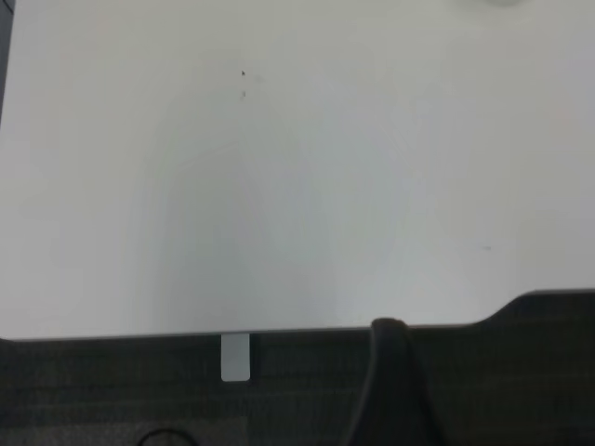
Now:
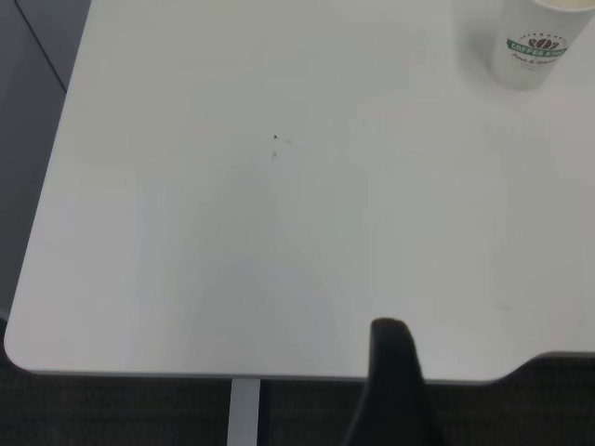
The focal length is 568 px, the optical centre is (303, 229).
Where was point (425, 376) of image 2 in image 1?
[409, 322]
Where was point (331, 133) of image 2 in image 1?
[304, 67]
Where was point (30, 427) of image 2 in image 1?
[25, 364]
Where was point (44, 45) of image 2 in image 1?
out of view
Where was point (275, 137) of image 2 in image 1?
[243, 73]
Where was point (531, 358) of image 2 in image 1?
[514, 298]
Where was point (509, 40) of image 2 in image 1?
out of view
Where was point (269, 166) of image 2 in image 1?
[239, 108]
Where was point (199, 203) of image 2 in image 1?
[167, 153]
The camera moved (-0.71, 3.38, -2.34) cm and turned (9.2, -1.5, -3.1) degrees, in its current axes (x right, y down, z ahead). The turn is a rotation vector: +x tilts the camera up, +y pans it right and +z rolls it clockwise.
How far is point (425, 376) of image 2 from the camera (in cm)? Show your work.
In image 1: (409, 322)
Lens distortion: small
Corrected for the turn = (409, 322) rotated by (-9.2, 1.5, 3.1) degrees = (421, 426)
Parallax in y = 426 - 376 = 50 px
Pixels from centre = 426 - 229 = 197 px
Depth = (focal length · move down - pixels from centre · move ahead) / parallax = (568 · 3.38 - 197 · (-2.34)) / 50 = (1919.84 - (-460.98)) / 50 = 2380.82 / 50 = 47.6 cm
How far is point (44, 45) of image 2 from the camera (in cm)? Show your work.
In image 1: out of view, so can't triangulate
Depth by eye ≈ 93.7 cm
